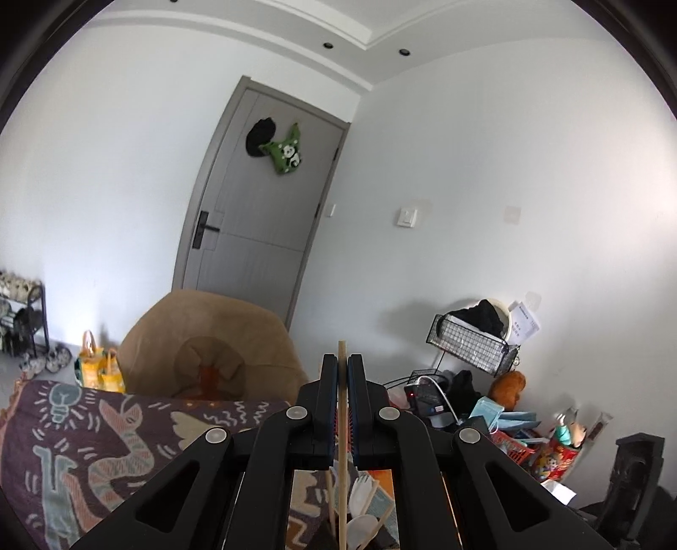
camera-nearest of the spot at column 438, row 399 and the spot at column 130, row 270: spot at column 438, row 399
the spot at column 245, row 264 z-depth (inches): 63
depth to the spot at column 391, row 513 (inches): 12
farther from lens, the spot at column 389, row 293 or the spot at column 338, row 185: spot at column 338, row 185
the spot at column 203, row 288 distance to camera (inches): 59
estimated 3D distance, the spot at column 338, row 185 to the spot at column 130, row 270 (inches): 57
